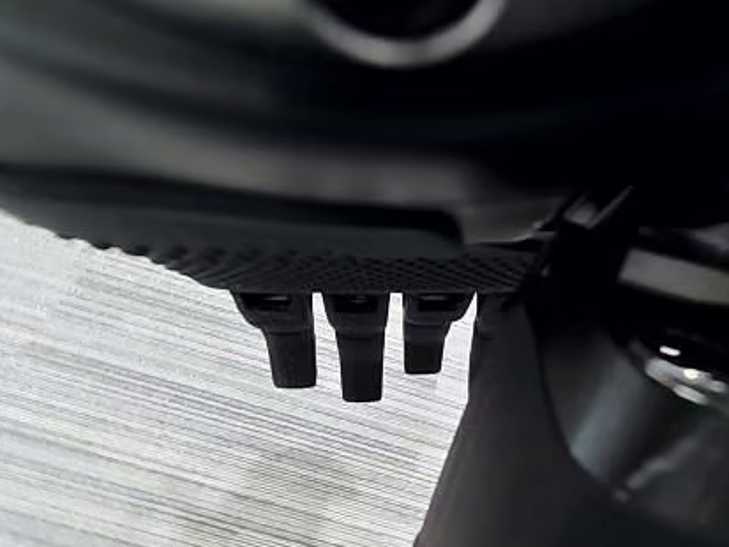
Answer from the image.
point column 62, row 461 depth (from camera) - 58.2 cm
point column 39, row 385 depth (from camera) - 62.1 cm
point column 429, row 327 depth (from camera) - 14.5 cm
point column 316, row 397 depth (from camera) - 65.7 cm
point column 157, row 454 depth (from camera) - 60.0 cm
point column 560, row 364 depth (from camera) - 6.1 cm
